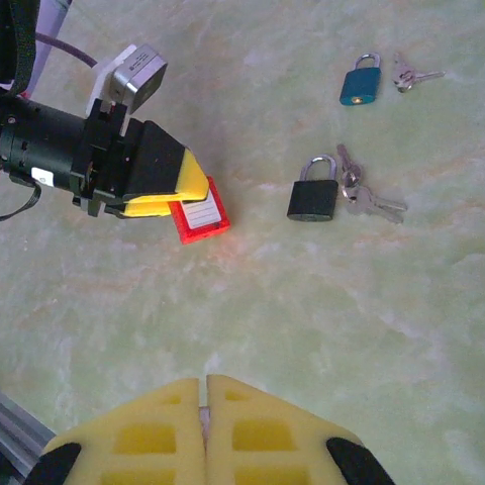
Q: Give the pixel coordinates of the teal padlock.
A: column 358, row 87
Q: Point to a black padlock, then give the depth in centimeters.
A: column 313, row 200, 27.7 centimetres
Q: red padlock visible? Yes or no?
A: yes
